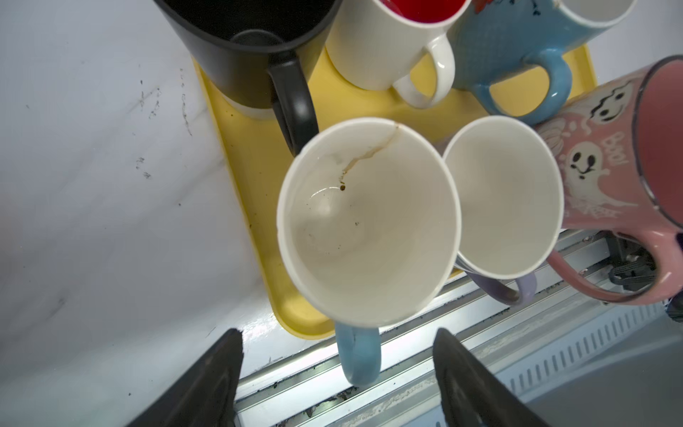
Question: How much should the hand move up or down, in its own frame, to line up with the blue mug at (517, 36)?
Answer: 11.1 cm up

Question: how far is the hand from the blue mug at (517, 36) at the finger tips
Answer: about 20.1 cm

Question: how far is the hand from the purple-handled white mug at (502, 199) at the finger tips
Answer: about 15.4 cm

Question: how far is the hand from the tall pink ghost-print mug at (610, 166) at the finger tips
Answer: about 16.5 cm

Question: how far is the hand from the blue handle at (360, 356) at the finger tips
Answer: about 2.1 cm

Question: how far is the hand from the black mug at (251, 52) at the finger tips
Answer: about 11.6 cm

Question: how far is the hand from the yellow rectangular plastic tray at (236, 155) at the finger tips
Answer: about 15.1 cm

